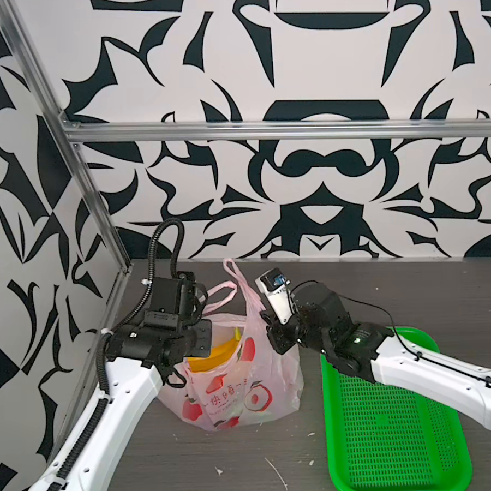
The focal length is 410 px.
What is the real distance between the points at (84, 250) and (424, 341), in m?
0.90
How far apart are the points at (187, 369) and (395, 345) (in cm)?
39.2
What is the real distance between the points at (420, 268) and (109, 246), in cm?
92.1
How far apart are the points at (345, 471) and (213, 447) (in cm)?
28.3
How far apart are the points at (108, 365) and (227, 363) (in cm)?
30.7
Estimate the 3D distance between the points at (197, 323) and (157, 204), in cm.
56.3
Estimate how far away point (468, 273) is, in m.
1.23
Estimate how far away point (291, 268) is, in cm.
127.6
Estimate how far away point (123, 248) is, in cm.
124.7
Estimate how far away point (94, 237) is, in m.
1.15
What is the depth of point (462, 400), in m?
0.52
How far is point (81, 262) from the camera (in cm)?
107.3
